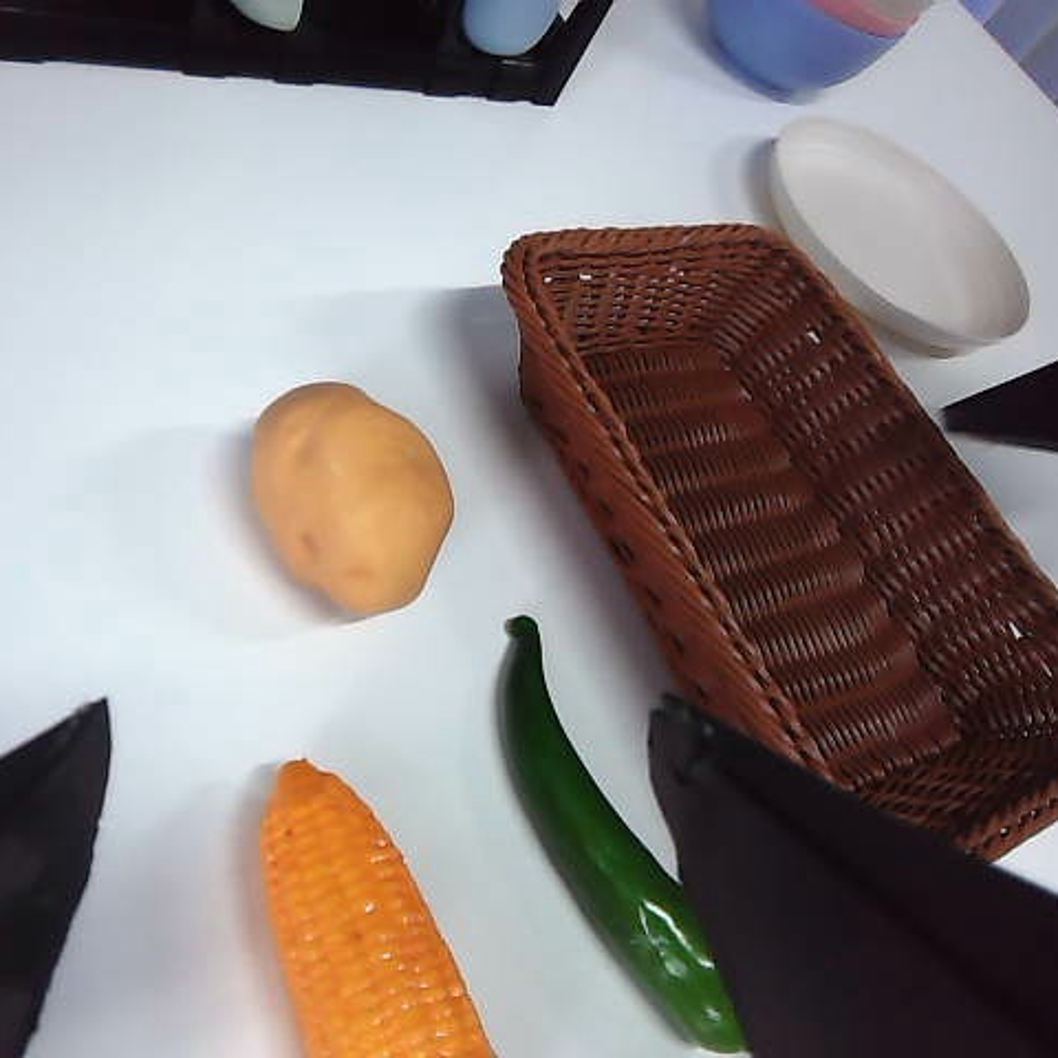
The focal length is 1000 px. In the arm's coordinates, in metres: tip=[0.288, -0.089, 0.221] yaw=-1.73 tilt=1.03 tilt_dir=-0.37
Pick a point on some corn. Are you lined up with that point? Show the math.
Corn: pixel (378, 990)
Where the gripper would land if lowered vertically: (146, 1026)
Offset right in the image: about 0.052 m
Offset up in the image: about 0.002 m
Image right, in the arm's axes = (cos(yaw), sin(yaw)) = (cos(-1.73), sin(-1.73)) = (-0.159, -0.987)
Image up, in the arm's axes = (-sin(yaw), cos(yaw)) = (0.987, -0.159)
Move = offset right * image right + offset up * image up = 0.052 * (-0.159, -0.987) + 0.002 * (0.987, -0.159) = (-0.006, -0.052) m
Target = tip + move = (0.288, -0.089) + (-0.006, -0.052) = (0.282, -0.141) m
Length of the move = sqrt((-0.006)^2 + (-0.052)^2) = 0.052 m
Lined up (within 0.02 m)? 0.052 >= 0.02, so no
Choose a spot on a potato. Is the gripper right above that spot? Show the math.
Potato: pixel (353, 497)
Where the gripper would land if lowered vertically: (146, 1026)
Offset right in the image: about 0.036 m
Offset up in the image: about 0.147 m
Image right, in the arm's axes = (cos(yaw), sin(yaw)) = (cos(-1.73), sin(-1.73)) = (-0.159, -0.987)
Image up, in the arm's axes = (-sin(yaw), cos(yaw)) = (0.987, -0.159)
Move = offset right * image right + offset up * image up = 0.036 * (-0.159, -0.987) + 0.147 * (0.987, -0.159) = (0.139, -0.059) m
Target = tip + move = (0.288, -0.089) + (0.139, -0.059) = (0.427, -0.148) m
Length of the move = sqrt(0.139^2 + (-0.059)^2) = 0.151 m
Lined up (within 0.02 m)? 0.151 >= 0.02, so no
